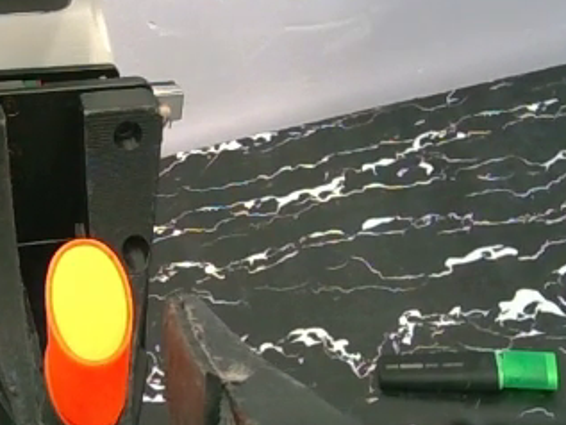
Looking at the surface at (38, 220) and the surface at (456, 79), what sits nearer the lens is the surface at (38, 220).
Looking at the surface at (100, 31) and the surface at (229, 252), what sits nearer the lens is the surface at (100, 31).
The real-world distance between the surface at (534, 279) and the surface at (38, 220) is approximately 46 cm.
